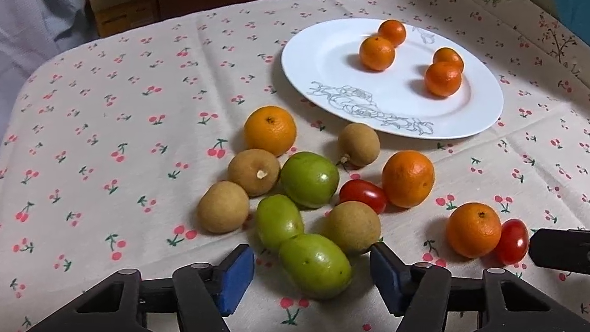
In terms of the image's left and right, which way does the green fruit at pixel (x=309, y=177) go to reach the cherry-print cloth at pixel (x=123, y=128)? Left
From the camera's view, to reach the white plate at pixel (x=391, y=100), which way must the cherry-print cloth at pixel (x=123, y=128) travel horizontally? Right
To place the green fruit at pixel (x=309, y=177) at the white plate at pixel (x=391, y=100), would a person move it down or up in the picture? Up
Given the location of the green fruit at pixel (x=309, y=177), what camera-frame translation (left/right, up/down, forward/back) would bring the tan fruit at pixel (x=255, y=169) to it? Right: 1.2 in, down: 0.2 in, back: 0.1 in
